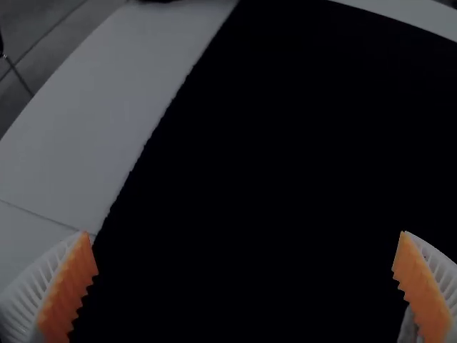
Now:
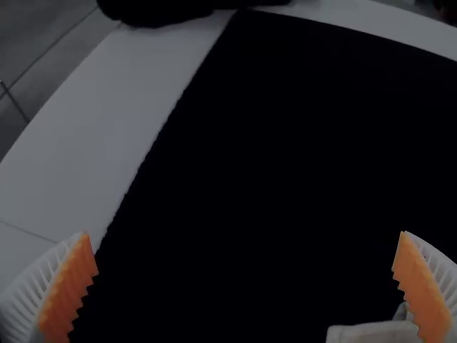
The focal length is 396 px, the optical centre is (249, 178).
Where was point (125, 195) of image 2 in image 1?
[121, 188]
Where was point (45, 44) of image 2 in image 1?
[51, 21]
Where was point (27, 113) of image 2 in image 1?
[31, 90]
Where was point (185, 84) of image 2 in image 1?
[187, 68]
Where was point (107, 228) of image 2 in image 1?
[103, 221]
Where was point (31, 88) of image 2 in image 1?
[36, 65]
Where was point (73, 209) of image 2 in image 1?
[69, 200]
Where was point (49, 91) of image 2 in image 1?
[54, 68]
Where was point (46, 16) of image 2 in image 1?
out of view
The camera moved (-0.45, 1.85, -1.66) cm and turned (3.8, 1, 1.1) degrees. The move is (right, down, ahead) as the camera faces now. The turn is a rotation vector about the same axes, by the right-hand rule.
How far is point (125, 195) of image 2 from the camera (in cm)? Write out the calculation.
In image 1: (121, 188)
Lens distortion: too large to triangulate
Depth by eye ≈ 37.6 cm
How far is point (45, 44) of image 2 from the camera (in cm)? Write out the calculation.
In image 1: (51, 21)
Lens distortion: too large to triangulate
Depth by eye ≈ 212.7 cm
